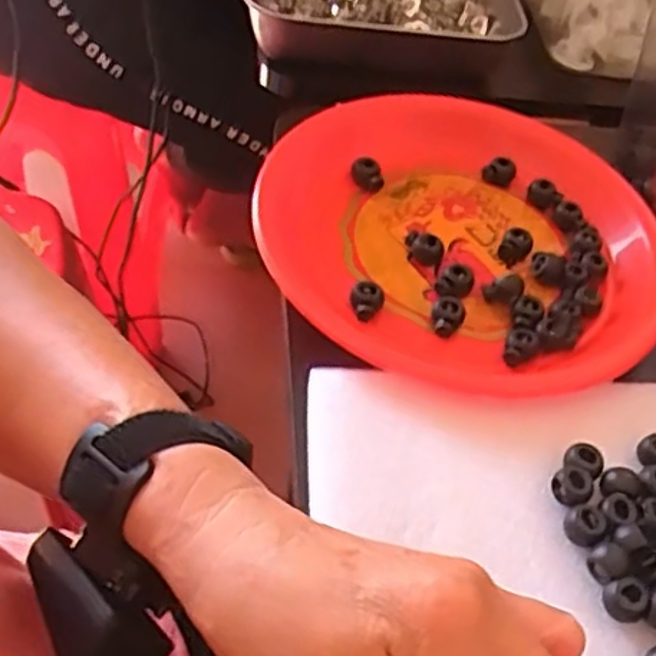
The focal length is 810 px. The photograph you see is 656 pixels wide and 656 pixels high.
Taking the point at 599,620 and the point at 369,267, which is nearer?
the point at 599,620

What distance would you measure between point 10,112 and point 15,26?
12.5 centimetres

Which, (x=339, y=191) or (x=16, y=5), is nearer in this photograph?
(x=339, y=191)

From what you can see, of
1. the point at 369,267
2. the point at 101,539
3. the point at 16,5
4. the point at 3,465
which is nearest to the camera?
the point at 101,539

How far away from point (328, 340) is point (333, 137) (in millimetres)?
158

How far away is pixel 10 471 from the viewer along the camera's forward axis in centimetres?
31.9

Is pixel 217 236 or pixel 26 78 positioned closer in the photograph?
pixel 26 78

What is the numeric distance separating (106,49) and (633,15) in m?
0.53

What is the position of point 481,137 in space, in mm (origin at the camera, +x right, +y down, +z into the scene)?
(97, -120, 508)

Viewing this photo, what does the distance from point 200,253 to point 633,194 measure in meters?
1.01

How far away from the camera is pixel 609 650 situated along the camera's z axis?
1.015 ft

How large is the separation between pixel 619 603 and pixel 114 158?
878mm

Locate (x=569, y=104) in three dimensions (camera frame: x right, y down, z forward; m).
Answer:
(0.177, -0.164, 0.587)

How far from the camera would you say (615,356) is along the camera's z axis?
40.4 cm

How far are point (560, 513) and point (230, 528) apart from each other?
0.518 feet

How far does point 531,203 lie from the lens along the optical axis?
49.2cm

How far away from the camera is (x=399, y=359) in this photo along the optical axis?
37.7cm

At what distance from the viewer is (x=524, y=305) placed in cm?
42.2

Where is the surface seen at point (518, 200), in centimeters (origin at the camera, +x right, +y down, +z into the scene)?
(11.8, -7.9, 49.4)

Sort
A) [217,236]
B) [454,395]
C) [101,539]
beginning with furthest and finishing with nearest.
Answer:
1. [217,236]
2. [454,395]
3. [101,539]

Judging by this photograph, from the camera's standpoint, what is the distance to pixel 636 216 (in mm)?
473

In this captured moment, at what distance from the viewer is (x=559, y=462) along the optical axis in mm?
356

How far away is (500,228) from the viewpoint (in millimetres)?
473
